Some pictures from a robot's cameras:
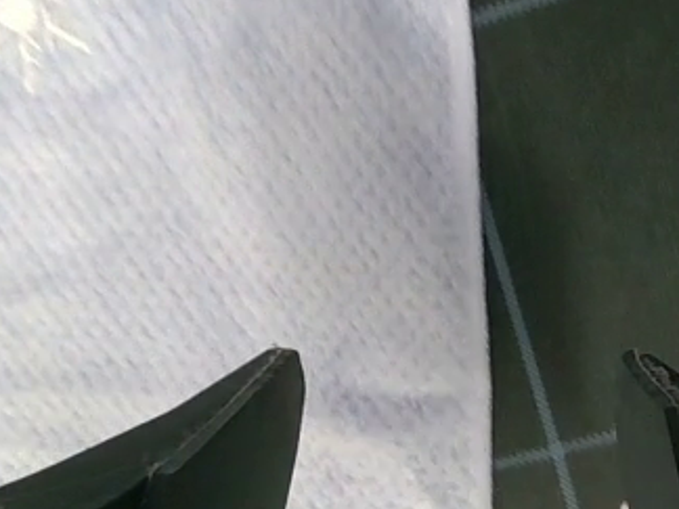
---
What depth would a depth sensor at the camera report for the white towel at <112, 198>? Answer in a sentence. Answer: The depth is 22.7 cm.
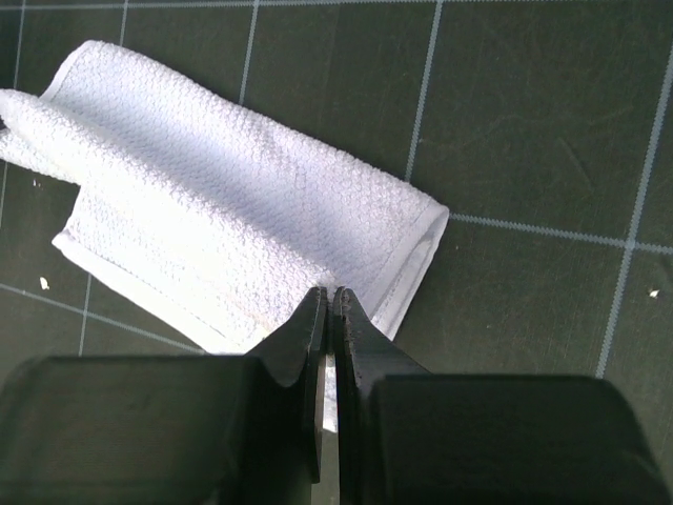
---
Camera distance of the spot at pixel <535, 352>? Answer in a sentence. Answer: That's 19.5 cm.
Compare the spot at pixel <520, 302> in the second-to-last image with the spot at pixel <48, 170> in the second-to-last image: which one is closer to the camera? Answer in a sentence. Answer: It's the spot at pixel <520, 302> in the second-to-last image.
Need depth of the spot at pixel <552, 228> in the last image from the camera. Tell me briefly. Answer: About 19.2 cm.
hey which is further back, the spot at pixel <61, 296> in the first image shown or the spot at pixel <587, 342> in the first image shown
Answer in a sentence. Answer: The spot at pixel <61, 296> in the first image shown, it's more distant.
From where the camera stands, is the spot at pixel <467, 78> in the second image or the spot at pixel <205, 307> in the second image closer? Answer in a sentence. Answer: I'd say the spot at pixel <467, 78> in the second image.
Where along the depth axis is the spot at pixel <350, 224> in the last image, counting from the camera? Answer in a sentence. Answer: I'd say 21.1 cm.
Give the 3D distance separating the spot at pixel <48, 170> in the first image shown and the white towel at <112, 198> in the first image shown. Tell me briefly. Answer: 1.9 cm
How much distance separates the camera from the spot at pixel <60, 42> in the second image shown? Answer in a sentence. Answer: That's 30.1 cm.
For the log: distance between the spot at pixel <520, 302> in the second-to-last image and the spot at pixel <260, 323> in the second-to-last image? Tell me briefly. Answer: Roughly 6.8 cm.
